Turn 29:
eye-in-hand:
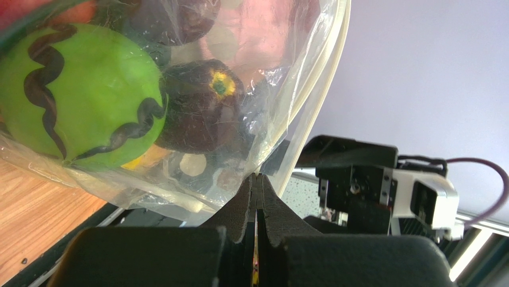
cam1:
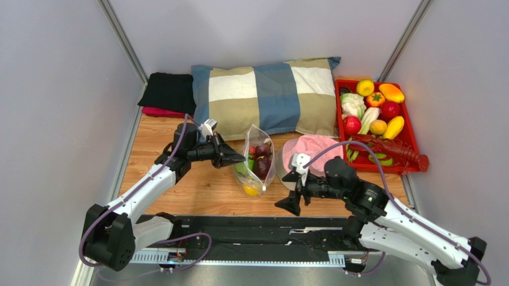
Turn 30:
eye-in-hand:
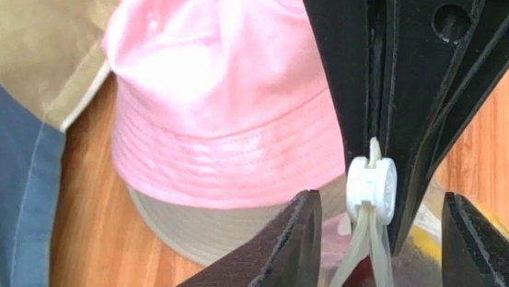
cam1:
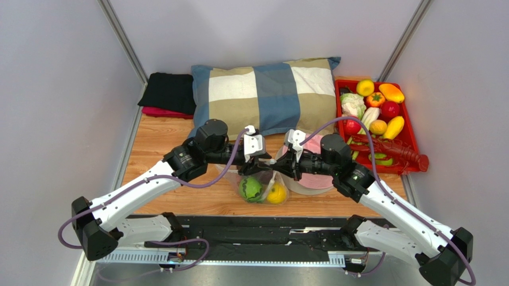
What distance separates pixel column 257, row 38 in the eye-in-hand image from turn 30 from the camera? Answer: Close to 341 mm.
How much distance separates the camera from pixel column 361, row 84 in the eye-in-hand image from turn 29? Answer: Its depth is about 738 mm.
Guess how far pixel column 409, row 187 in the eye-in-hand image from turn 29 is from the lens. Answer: Maybe 301 mm.
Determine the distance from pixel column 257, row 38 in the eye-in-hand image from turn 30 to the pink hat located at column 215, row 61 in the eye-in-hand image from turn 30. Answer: The distance is about 26 mm.
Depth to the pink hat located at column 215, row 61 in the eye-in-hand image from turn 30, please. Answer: 342 mm or so.
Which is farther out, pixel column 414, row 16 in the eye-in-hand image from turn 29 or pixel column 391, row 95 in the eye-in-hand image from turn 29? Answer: Pixel column 391, row 95 in the eye-in-hand image from turn 29 is farther.
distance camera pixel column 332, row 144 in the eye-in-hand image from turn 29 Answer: Roughly 321 mm from the viewpoint.
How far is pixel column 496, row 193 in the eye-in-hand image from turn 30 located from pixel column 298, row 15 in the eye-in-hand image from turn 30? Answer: Best guess: 188 mm.
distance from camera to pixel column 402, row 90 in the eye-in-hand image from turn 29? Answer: Close to 707 mm.
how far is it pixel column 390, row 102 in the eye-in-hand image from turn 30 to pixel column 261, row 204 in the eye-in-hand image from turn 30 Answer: I get 227 mm.
